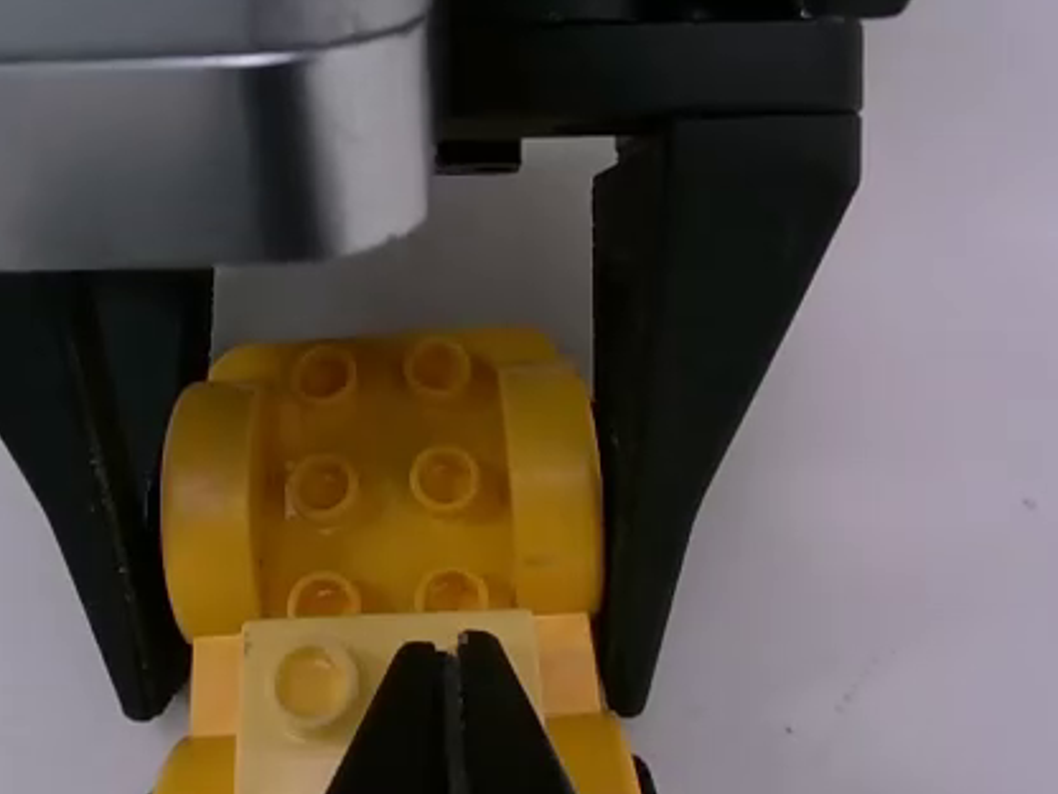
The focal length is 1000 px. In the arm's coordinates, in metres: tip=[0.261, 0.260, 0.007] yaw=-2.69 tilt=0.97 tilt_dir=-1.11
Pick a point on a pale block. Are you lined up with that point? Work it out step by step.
Pale block: pixel (291, 759)
Where the gripper would land if lowered straight down: (454, 755)
Gap right in the image ≈ -0.016 m
Gap up in the image ≈ -0.005 m
Image right, in the arm's axes = (cos(yaw), sin(yaw)) = (cos(-2.69), sin(-2.69)) = (-0.900, -0.436)
Image up, in the arm's axes = (-sin(yaw), cos(yaw)) = (0.436, -0.900)
Move = gap right × image right + gap up × image up = -0.016 × (-0.900, -0.436) + (-0.005) × (0.436, -0.900) = (0.012, 0.011) m
New position = tip + move = (0.261, 0.260) + (0.012, 0.011) = (0.273, 0.271) m
Distance to move = √(0.012² + 0.011²) = 0.016 m
Lined up (within 0.02 m)? 0.016 < 0.02, so yes
